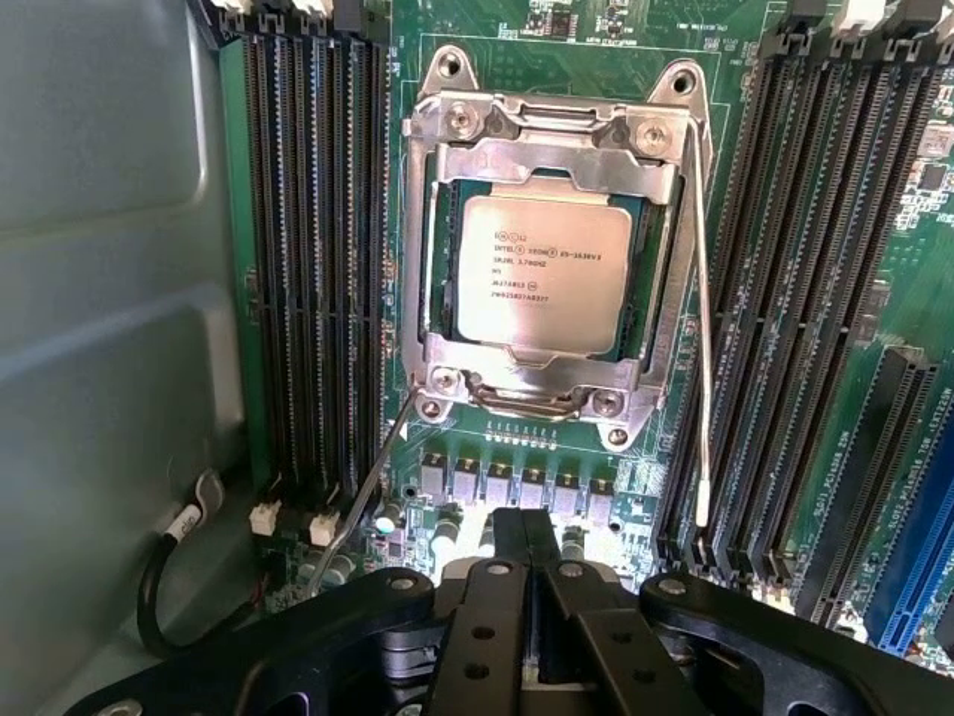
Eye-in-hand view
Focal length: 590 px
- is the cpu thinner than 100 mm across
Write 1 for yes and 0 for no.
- 1
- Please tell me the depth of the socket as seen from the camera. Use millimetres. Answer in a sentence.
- Its depth is about 147 mm.
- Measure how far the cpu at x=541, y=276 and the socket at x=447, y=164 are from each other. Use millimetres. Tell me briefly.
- About 37 mm, straight-line.
